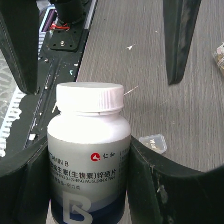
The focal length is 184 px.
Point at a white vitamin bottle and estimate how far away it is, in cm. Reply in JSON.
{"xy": [87, 140], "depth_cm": 9.0}
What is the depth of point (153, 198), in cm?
6.8
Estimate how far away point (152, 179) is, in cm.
6.9
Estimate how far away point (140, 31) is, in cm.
40.5
